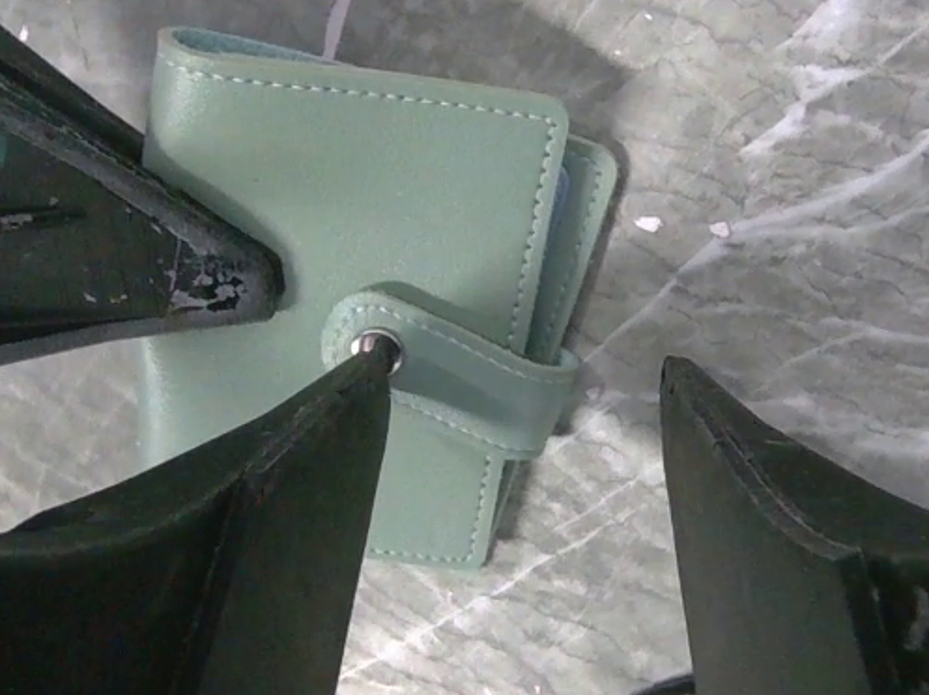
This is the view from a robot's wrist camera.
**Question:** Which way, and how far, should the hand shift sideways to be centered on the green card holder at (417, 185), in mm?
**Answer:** That's 18 mm to the left.

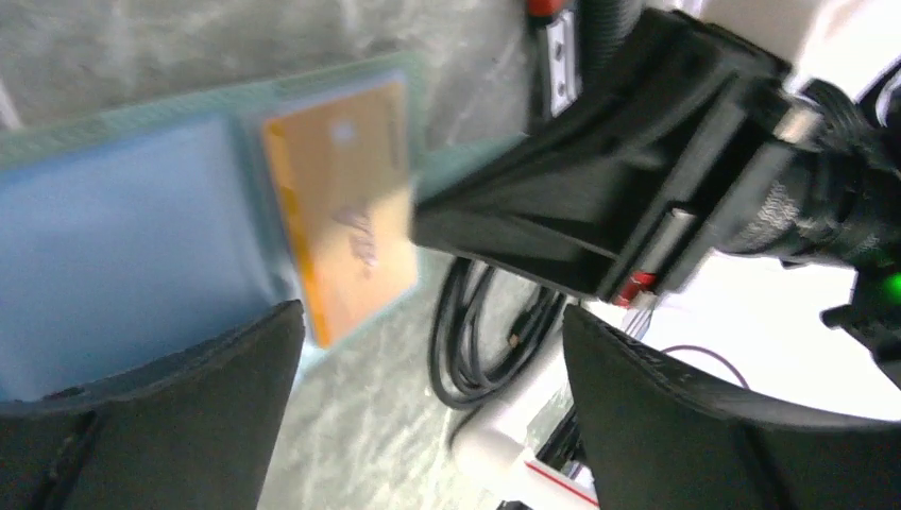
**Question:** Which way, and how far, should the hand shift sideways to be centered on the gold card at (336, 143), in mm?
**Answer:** That's 30 mm to the left.

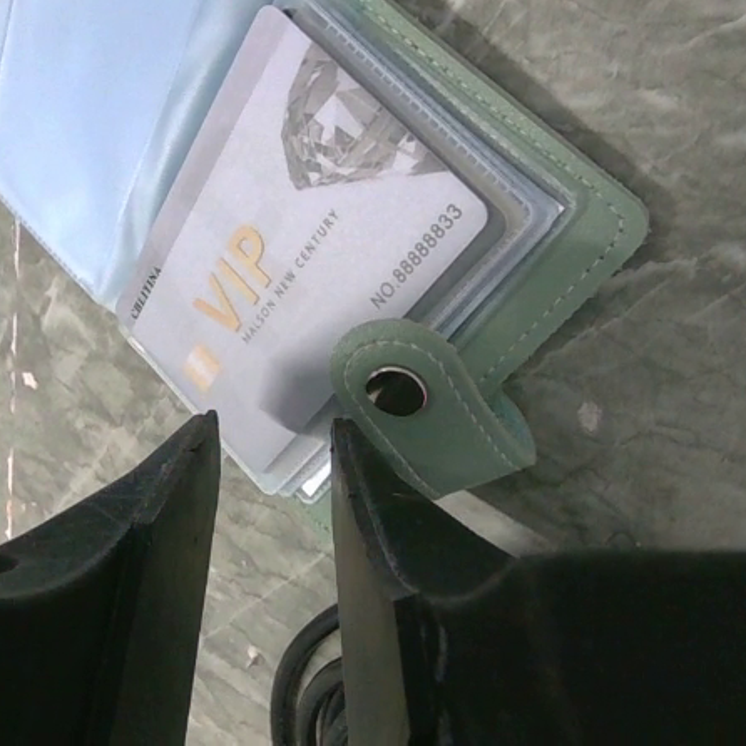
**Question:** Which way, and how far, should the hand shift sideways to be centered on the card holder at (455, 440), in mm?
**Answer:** That's 34 mm to the right.

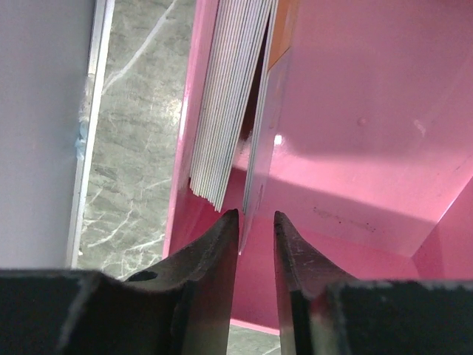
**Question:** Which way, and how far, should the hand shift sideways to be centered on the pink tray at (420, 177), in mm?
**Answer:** That's 92 mm to the right.

